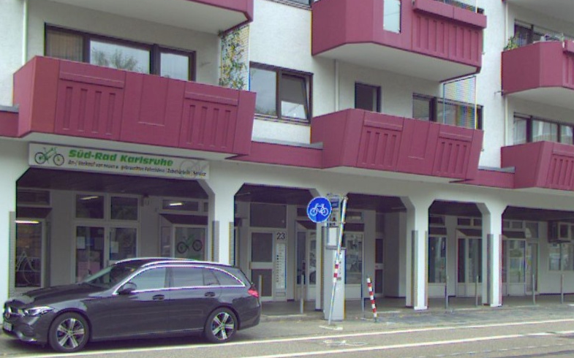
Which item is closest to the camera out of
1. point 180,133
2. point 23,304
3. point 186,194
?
point 23,304

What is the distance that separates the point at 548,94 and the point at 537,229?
825 cm

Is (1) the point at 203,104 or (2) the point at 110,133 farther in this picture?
(1) the point at 203,104

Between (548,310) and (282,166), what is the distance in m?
8.50

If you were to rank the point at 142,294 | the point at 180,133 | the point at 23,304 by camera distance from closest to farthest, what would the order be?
1. the point at 23,304
2. the point at 142,294
3. the point at 180,133

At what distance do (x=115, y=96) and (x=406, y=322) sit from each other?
25.4 feet

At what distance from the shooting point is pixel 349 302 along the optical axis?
1907 centimetres

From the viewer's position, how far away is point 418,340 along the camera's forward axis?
12.4 metres

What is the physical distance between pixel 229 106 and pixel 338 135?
3119 mm

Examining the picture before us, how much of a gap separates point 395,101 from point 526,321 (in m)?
6.67

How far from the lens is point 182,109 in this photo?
47.3ft

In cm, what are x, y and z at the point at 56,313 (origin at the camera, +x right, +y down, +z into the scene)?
(-368, 206, 1112)

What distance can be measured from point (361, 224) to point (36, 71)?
14.0 m

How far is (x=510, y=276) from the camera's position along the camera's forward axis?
2847 centimetres

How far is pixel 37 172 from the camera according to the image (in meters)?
17.6

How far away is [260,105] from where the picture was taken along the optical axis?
820 inches

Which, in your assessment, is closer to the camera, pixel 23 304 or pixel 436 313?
pixel 23 304

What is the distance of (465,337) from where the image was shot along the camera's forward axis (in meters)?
13.0

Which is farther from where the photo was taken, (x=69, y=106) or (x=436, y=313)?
(x=436, y=313)

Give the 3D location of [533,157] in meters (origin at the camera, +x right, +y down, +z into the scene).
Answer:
(7.03, -0.56, 21.42)

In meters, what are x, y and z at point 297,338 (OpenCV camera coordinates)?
(0.17, 2.68, 12.45)

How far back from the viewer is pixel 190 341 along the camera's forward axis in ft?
40.0

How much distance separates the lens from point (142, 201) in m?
19.5
